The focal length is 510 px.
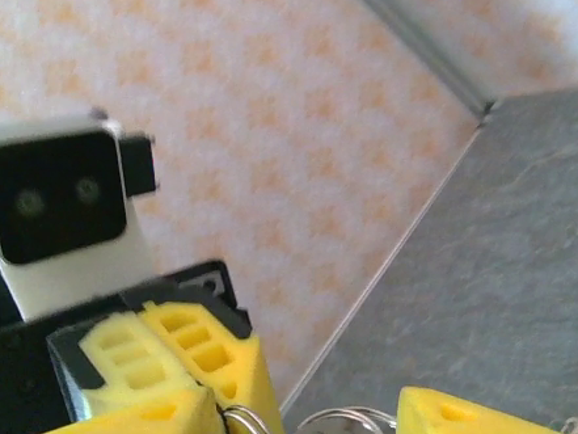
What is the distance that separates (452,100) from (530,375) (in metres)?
0.547

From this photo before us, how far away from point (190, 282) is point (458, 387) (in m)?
0.405

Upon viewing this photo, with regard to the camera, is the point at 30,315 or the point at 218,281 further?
the point at 218,281

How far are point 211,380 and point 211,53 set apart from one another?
0.691m

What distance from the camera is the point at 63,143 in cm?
16.1

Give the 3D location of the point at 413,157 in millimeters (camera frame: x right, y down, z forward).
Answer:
(213, -101, 870)

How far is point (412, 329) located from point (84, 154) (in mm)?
544

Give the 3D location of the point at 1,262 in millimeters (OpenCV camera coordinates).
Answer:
(-91, 15, 164)

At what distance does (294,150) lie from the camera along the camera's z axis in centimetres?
81.0

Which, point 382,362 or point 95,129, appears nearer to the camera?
point 95,129

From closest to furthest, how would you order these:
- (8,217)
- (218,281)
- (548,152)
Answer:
(8,217) → (218,281) → (548,152)

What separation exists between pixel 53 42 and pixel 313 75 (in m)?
0.373

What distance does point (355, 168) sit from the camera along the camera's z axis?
2.769ft

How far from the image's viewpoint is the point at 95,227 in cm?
17.6

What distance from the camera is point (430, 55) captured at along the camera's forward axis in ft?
2.732

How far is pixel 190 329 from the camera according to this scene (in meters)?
0.156

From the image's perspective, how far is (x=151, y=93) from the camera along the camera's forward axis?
29.18 inches

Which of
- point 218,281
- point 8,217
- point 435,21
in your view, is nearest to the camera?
point 8,217

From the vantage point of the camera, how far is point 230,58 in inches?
30.11

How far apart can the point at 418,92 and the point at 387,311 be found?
1.256ft

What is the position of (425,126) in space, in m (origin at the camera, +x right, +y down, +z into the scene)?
(0.234, -0.155, 0.869)

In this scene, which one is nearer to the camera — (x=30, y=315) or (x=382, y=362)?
(x=30, y=315)

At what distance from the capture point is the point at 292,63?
79.2 cm
